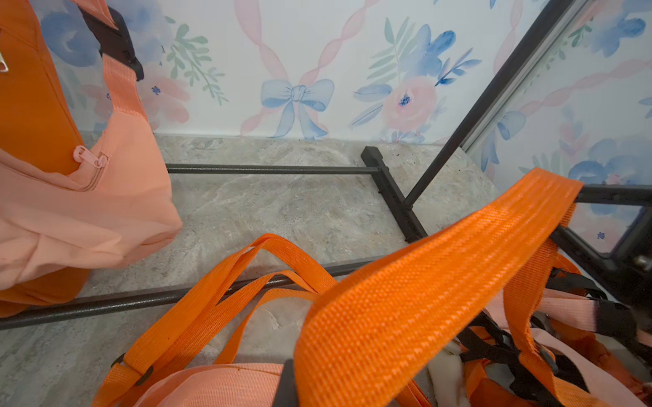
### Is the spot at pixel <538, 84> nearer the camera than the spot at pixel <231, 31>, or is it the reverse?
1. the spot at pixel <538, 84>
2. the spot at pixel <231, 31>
2.

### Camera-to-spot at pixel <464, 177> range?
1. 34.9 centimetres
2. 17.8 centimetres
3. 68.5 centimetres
3.

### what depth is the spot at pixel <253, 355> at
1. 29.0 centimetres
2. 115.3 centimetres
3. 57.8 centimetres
1.

